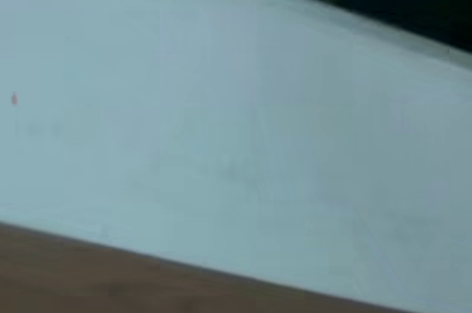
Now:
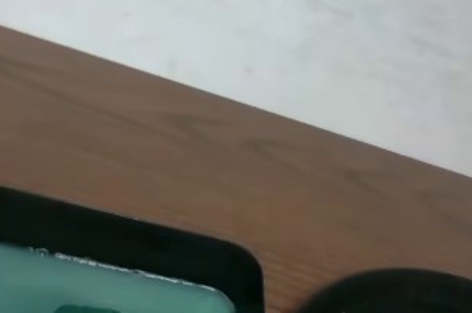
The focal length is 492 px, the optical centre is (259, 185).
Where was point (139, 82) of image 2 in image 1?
[75, 252]
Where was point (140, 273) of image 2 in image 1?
out of view
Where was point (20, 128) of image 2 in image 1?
out of view
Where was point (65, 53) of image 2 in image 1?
[4, 232]
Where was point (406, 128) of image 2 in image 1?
[323, 269]
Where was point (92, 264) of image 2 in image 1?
out of view
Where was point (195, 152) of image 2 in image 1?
out of view
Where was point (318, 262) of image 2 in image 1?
out of view
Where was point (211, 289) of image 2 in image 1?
out of view
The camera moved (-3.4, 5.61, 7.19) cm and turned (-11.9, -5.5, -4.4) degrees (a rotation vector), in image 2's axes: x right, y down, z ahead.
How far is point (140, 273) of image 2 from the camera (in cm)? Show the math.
In image 1: out of view, so can't triangulate
Depth by eye ≈ 31.5 cm
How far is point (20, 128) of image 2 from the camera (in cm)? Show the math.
In image 1: out of view, so can't triangulate
Depth by eye ≈ 40.7 cm
